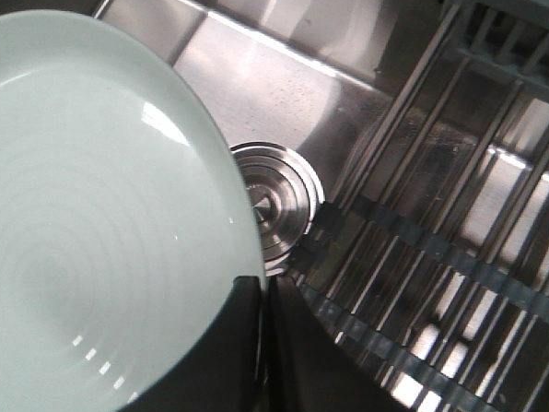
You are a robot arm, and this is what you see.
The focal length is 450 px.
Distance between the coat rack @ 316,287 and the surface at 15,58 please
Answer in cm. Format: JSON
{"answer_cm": null}

Quick one: depth of the surface at 374,211 (cm)? Format: JSON
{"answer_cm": 29.6}

Does the photo show a plate? Format: JSON
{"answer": true}

Can you tell me which is farther away, the rack @ 450,201 or the surface at 140,159? Format: JSON
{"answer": "rack @ 450,201"}

How far away from the viewer does the surface at 381,253 sit (cm)? Format: JSON
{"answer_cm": 29.0}

Find the round steel drain and give the pixel. Format: JSON
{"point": [280, 196]}

